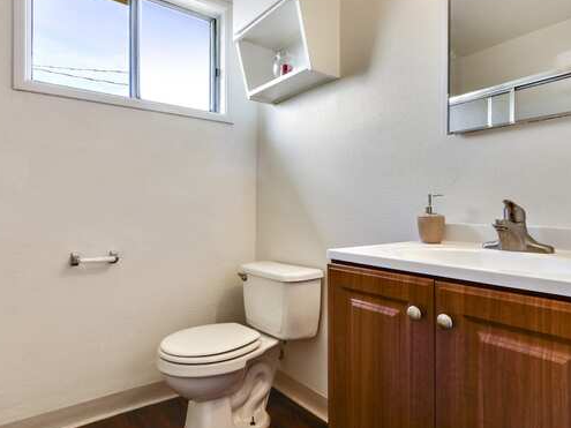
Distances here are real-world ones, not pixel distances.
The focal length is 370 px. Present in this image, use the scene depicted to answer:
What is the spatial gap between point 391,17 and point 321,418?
183 centimetres

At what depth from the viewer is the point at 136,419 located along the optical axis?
181cm

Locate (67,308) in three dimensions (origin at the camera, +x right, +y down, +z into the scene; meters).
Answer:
(-1.01, 0.44, 1.73)

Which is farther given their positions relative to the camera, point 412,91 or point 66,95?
point 66,95

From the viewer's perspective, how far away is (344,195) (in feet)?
5.54

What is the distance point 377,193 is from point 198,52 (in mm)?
1457

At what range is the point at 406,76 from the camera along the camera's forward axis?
4.66ft

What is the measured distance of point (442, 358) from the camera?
821 millimetres

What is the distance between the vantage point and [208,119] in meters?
2.10

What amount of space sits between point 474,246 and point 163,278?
152 cm

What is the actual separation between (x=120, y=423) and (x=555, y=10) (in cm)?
234

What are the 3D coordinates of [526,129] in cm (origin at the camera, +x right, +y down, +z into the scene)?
(73, -26, 110)

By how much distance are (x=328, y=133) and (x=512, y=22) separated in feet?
2.74

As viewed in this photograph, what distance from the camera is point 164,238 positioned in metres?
1.98

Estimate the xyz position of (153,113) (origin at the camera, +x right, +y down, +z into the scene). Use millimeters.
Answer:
(-695, -532, 1933)

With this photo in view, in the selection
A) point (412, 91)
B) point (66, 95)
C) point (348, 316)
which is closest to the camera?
point (348, 316)

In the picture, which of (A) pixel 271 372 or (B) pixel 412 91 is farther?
(A) pixel 271 372

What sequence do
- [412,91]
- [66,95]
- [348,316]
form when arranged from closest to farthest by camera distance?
[348,316] < [412,91] < [66,95]

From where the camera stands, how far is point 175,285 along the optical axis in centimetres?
203

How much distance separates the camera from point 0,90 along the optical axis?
61.2 inches

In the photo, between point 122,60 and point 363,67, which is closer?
point 363,67

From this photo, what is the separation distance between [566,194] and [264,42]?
155cm

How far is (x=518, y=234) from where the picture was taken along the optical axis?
3.41 ft
